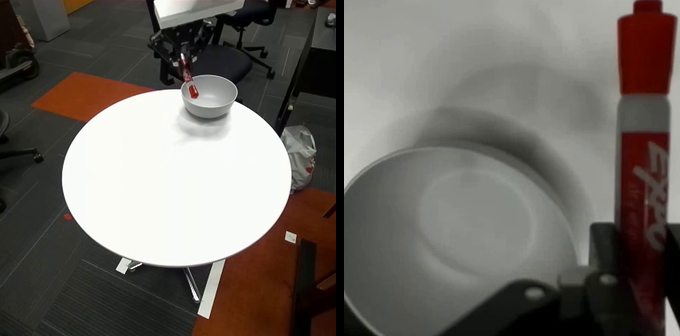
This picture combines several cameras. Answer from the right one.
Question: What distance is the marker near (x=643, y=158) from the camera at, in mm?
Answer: 153 mm.

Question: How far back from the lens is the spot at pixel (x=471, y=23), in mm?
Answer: Around 347 mm.

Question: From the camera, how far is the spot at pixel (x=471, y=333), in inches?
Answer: The camera is 4.1 in from the spot at pixel (x=471, y=333).

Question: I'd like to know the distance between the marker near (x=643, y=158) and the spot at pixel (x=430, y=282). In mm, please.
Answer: Approximately 284 mm.

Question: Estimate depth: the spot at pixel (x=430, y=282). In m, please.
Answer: Estimated at 0.402 m.

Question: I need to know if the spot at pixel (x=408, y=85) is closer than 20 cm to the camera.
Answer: No

